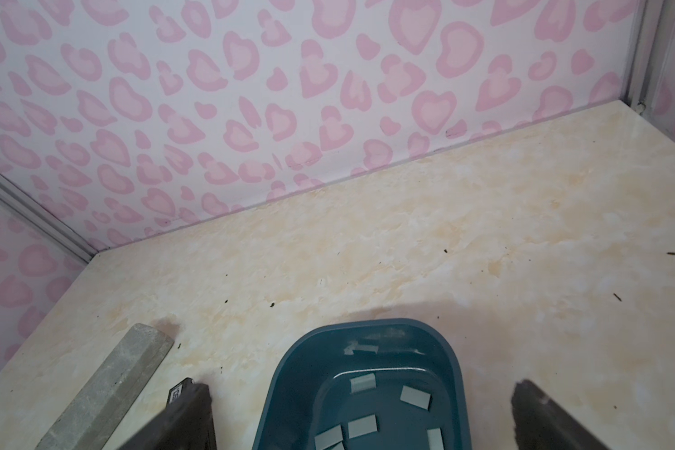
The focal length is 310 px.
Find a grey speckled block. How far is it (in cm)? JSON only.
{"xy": [108, 397], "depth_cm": 37.3}
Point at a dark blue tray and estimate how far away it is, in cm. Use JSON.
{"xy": [289, 404], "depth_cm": 27.6}
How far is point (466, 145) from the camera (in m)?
0.511
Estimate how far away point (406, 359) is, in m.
0.291
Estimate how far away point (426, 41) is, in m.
0.453
